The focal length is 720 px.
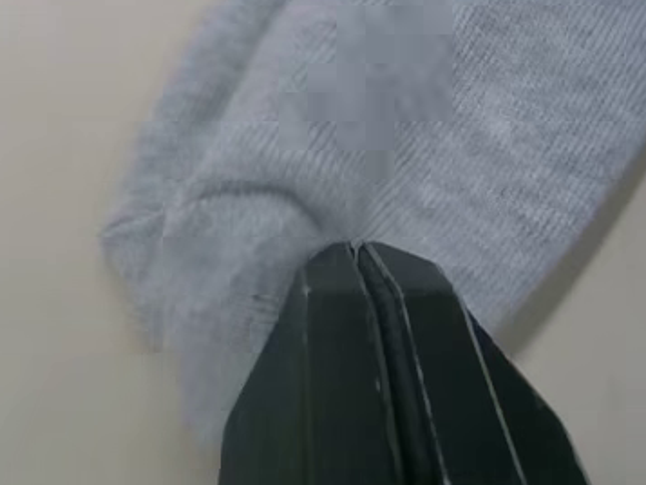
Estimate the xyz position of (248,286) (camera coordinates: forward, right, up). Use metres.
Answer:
(0.092, -0.010, -0.006)

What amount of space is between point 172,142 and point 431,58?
4.3 cm

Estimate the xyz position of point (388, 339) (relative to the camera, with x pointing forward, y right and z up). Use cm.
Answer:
(7.0, 0.6, -0.9)

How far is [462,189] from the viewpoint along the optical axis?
107 millimetres

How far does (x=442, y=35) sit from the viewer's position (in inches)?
4.44

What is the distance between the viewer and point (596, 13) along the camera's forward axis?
112 mm

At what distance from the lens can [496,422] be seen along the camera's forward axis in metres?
0.062

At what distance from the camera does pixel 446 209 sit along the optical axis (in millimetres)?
107

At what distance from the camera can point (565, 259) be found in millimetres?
106

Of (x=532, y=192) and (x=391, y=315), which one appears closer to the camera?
(x=391, y=315)

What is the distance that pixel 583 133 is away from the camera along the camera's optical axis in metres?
0.108

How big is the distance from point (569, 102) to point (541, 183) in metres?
0.014

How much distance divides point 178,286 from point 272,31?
46mm

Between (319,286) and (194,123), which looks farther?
(194,123)

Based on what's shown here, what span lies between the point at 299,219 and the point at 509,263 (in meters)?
0.032

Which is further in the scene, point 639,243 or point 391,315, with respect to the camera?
point 639,243

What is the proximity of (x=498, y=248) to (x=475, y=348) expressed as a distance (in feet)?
0.130

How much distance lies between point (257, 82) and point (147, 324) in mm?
42

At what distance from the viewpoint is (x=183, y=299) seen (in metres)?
0.096

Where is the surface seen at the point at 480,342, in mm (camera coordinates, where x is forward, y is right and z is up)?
(69, 15, -9)

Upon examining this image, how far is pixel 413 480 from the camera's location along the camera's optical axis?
2.34 inches
